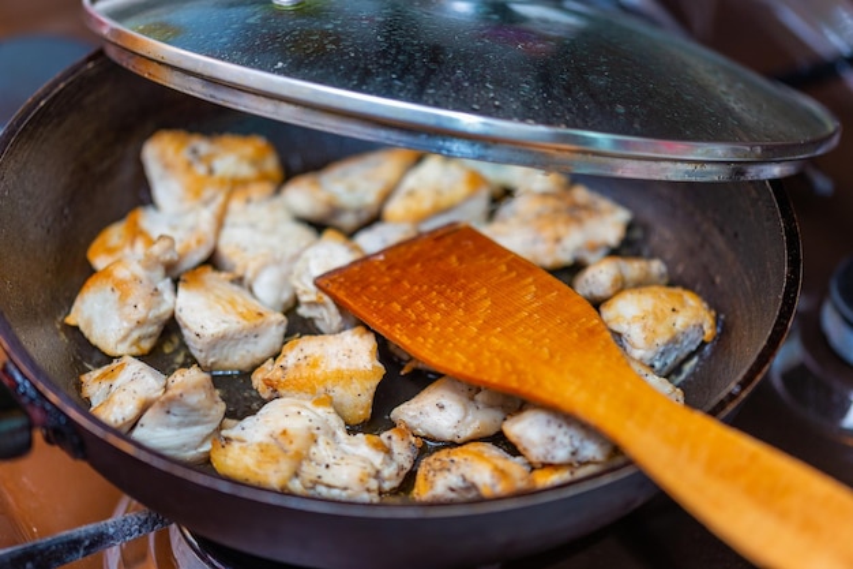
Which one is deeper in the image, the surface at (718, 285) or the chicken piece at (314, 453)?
surface at (718, 285)

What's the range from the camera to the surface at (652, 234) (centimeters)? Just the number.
58.7

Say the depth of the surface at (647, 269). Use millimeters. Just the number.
547

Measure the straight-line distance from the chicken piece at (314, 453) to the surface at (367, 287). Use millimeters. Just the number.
81

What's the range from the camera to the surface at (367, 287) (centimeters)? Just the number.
50.6

